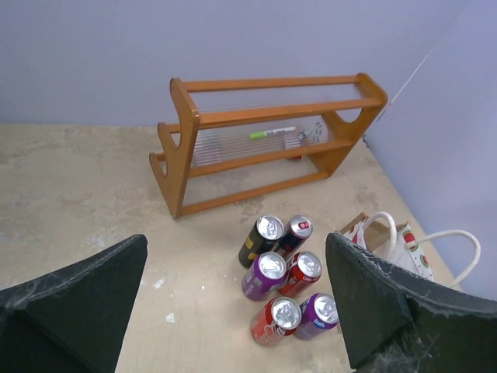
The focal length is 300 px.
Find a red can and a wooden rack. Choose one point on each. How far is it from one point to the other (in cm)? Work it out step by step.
Red can: at (304, 270), depth ≈ 57.6 cm
Wooden rack: at (189, 170), depth ≈ 55.3 cm
Offset in the image plane ≈ 28.6 cm
Depth offset = 57.6 - 55.3 = 2.3 cm
Distance = √(offset in the image plane² + depth offset²) = √(28.6² + 2.3²) = 28.7 cm
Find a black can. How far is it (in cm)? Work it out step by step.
Pixel: (268, 229)
Edge pixels: (249, 233), (270, 249)
Apparent size = √((270 - 249)² + (249 - 233)²) = 26 px
True size ≈ 5.1 cm
Depth = focal length · true size / apparent size = 300 · 5.1 / 26 = 58.8 cm
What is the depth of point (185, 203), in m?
0.724
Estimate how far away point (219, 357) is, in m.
0.546
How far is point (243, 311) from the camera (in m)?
0.609
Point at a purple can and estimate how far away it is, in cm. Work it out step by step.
Pixel: (265, 275)
Edge pixels: (250, 268), (277, 284)
Apparent size = √((277 - 250)² + (284 - 268)²) = 31 px
True size ≈ 5.8 cm
Depth = focal length · true size / apparent size = 300 · 5.8 / 31 = 56.1 cm
